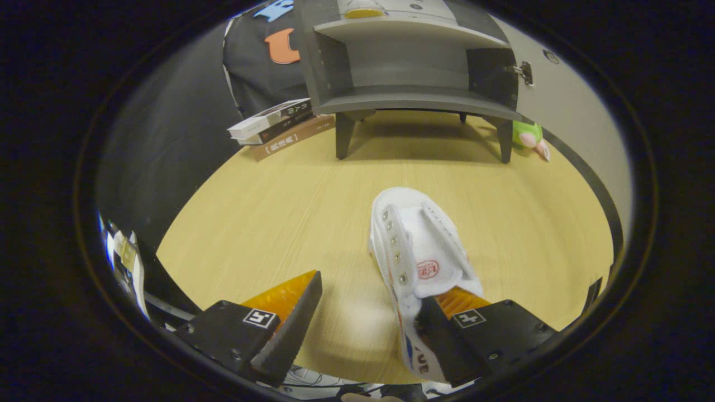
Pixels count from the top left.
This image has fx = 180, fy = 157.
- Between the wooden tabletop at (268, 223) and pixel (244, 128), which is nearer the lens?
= wooden tabletop at (268, 223)
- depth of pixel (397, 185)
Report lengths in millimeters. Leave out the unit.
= 135
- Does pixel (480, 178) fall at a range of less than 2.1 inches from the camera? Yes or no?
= no
